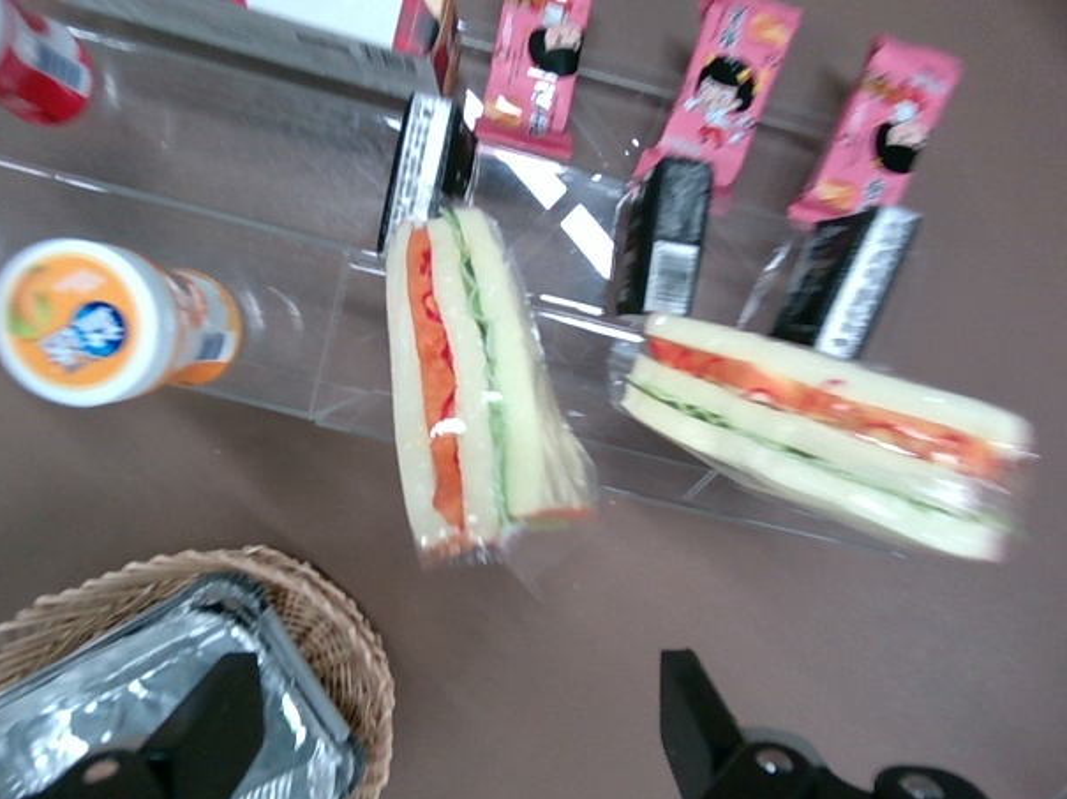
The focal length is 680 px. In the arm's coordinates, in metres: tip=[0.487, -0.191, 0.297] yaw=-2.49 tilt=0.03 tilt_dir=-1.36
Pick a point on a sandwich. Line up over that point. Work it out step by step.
Sandwich: at (893, 457)
Where the gripper would land: (492, 458)
Gap right in the image ≈ 0.140 m
Gap up in the image ≈ 0.032 m
Image right, in the arm's axes = (cos(yaw), sin(yaw)) = (cos(-2.49), sin(-2.49)) = (-0.795, -0.606)
Image up, in the arm's axes = (-sin(yaw), cos(yaw)) = (0.606, -0.795)
Move = gap right × image right + gap up × image up = 0.140 × (-0.795, -0.606) + 0.032 × (0.606, -0.795) = (-0.092, -0.110) m
New position = tip + move = (0.487, -0.191) + (-0.092, -0.110) = (0.395, -0.301) m
Length of the move = √((-0.092)² + (-0.110)²) = 0.143 m
Lined up before moving (within 0.02 m)? 0.143 ≥ 0.02, so no
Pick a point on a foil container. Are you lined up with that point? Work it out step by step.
Foil container: at (111, 692)
Where the gripper would land: (492, 458)
Gap right in the image ≈ -0.236 m
Gap up in the image ≈ -0.129 m
Image right, in the arm's axes = (cos(yaw), sin(yaw)) = (cos(-2.49), sin(-2.49)) = (-0.795, -0.606)
Image up, in the arm's axes = (-sin(yaw), cos(yaw)) = (0.606, -0.795)
Move = gap right × image right + gap up × image up = -0.236 × (-0.795, -0.606) + (-0.129) × (0.606, -0.795) = (0.109, 0.246) m
New position = tip + move = (0.487, -0.191) + (0.109, 0.246) = (0.596, 0.055) m
Length of the move = √(0.109² + 0.246²) = 0.269 m
Lined up (within 0.02 m)? 0.269 ≥ 0.02, so no
